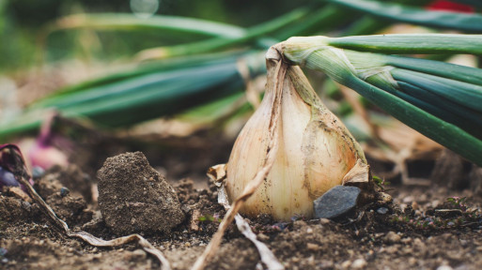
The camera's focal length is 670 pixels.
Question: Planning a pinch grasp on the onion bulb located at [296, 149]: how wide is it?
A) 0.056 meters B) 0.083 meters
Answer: B

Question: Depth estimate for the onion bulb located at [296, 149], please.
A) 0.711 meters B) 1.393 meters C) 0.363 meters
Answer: C

